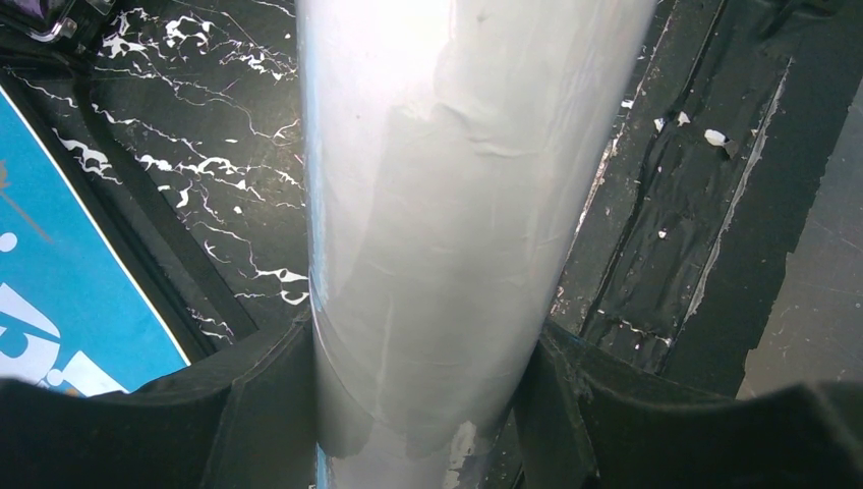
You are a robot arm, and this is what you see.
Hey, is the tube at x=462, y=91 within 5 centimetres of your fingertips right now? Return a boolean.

false

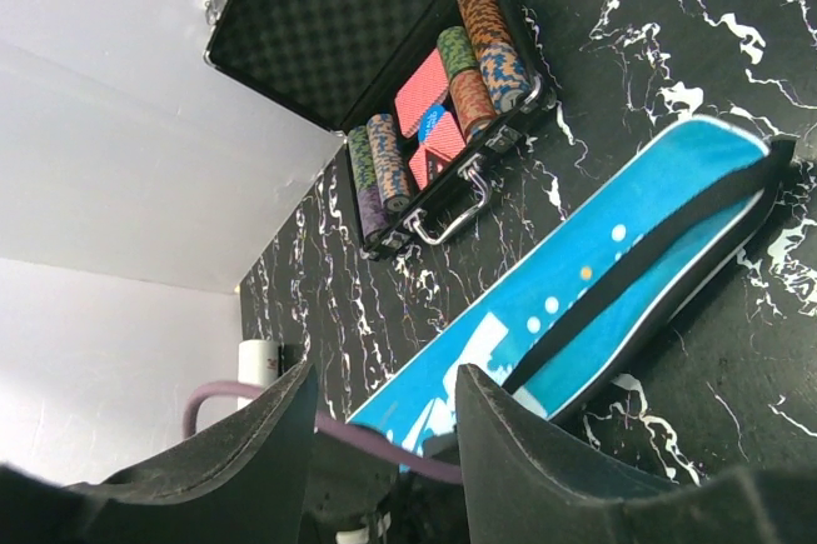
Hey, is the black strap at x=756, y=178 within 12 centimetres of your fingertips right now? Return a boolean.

false

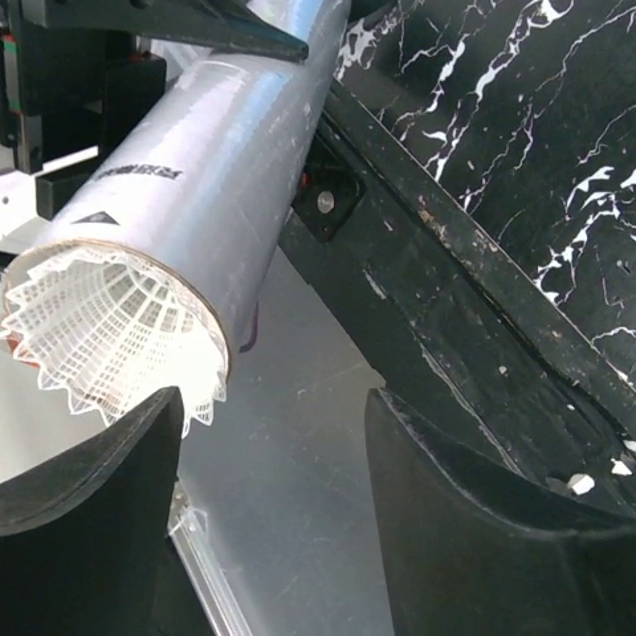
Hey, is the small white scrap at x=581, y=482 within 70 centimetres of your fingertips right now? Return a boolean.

true

